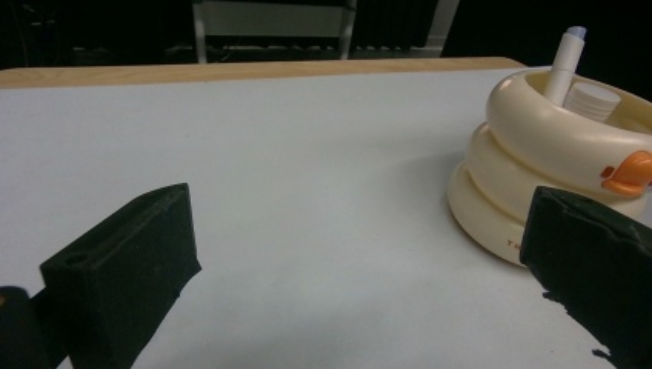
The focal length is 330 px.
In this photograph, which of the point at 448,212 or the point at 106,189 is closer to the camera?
the point at 106,189

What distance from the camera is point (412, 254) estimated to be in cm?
21.0

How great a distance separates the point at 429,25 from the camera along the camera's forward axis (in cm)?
256.8

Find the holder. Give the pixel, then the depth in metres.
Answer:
[538, 177], 0.179 metres

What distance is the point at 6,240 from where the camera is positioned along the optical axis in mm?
178

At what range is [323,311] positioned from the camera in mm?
173

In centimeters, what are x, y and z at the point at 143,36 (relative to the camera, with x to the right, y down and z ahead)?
(-84.8, -69.5, 154.2)

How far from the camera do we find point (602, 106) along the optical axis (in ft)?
0.628

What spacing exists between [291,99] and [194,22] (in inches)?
56.02

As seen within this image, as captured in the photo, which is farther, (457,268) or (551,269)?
(457,268)

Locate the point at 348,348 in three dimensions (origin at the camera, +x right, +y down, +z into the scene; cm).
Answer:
(1.1, 7.8, 16.0)

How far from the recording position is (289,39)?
1.987 m

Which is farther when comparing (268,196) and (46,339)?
(268,196)

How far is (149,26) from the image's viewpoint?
1512 millimetres

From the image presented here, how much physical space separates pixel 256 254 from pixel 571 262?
0.156 metres

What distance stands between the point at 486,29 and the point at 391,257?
54.85 inches

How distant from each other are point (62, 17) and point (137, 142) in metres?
1.743

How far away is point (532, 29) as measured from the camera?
3.560ft
